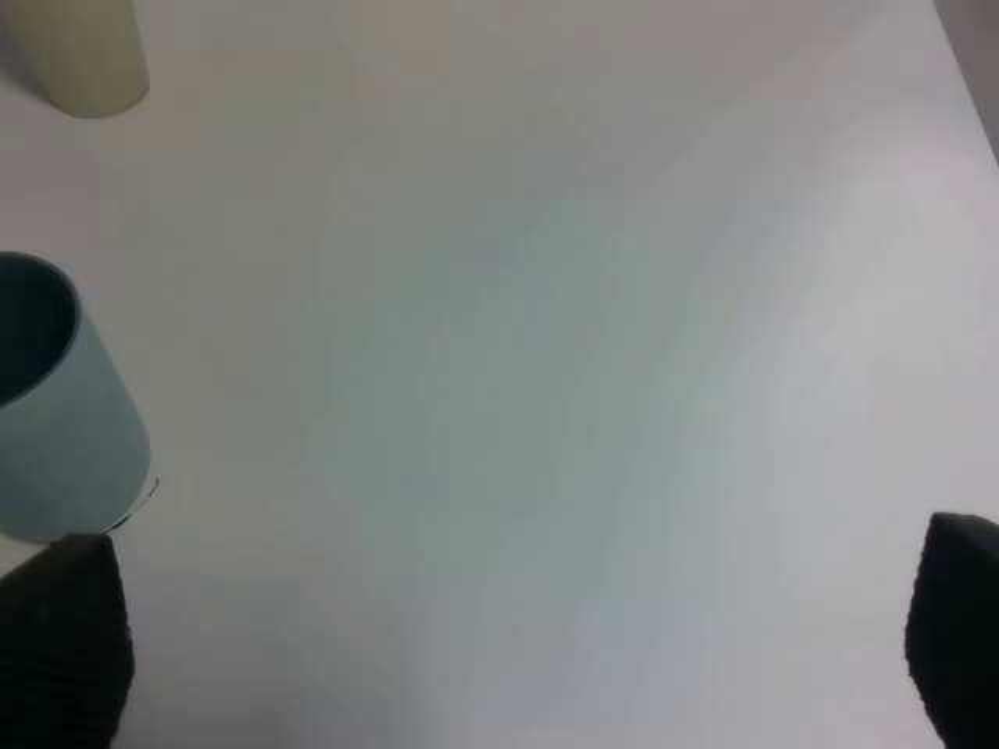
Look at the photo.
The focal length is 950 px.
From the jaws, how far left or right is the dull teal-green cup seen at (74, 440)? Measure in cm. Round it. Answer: 12 centimetres left, more or less.
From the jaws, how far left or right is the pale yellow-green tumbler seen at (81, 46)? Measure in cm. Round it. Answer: 17 centimetres left, more or less.
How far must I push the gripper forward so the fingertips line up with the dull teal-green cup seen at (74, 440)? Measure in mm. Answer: That'd be 142 millimetres.
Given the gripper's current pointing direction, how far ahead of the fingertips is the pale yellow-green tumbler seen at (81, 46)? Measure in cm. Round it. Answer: Roughly 33 centimetres ahead of the tips.
